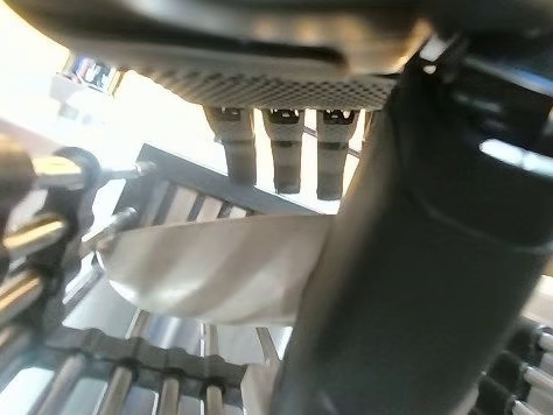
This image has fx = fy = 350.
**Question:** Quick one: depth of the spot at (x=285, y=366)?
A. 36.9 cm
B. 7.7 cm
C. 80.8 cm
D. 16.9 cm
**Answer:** B

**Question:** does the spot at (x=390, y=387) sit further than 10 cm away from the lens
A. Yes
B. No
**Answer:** B

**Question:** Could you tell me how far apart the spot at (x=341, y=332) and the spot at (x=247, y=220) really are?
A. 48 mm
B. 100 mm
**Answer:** A

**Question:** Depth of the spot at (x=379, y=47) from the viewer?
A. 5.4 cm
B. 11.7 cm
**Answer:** A

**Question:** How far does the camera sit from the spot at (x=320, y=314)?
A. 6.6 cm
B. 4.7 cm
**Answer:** A

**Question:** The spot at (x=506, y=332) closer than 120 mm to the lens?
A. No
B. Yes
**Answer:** B

